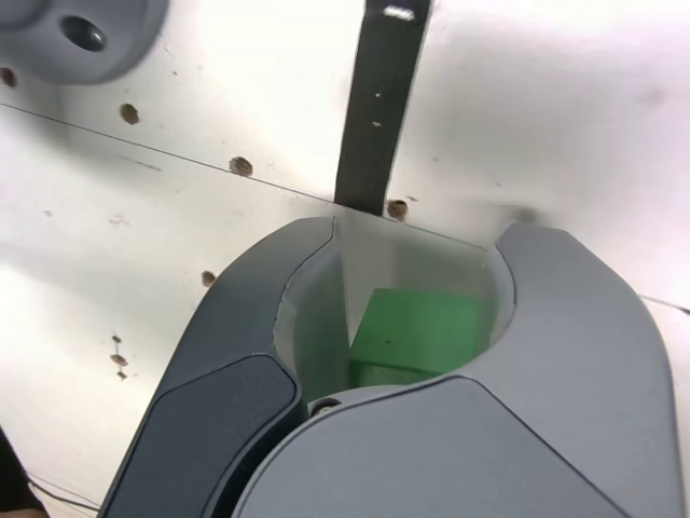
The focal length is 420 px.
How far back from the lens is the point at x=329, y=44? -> 13.5 centimetres
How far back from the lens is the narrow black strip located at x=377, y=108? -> 14.2 centimetres
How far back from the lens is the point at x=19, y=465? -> 44.2 centimetres
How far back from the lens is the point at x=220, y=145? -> 16.6 centimetres
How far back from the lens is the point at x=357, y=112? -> 14.5 centimetres
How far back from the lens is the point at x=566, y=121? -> 12.9 centimetres
